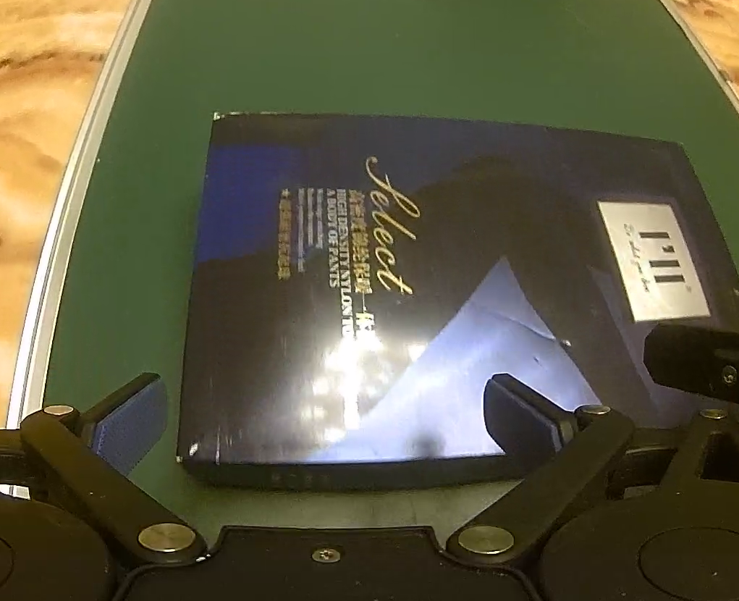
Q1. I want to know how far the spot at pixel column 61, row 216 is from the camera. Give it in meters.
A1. 0.267 m.

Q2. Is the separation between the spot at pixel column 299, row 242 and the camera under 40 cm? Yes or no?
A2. Yes.

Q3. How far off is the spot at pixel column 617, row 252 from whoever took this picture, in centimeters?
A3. 23.0 cm.

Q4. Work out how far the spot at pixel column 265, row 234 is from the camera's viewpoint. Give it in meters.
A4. 0.210 m.

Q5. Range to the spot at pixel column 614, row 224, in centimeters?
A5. 23.8 cm.

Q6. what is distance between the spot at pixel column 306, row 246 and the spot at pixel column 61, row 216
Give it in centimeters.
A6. 16.1 cm.

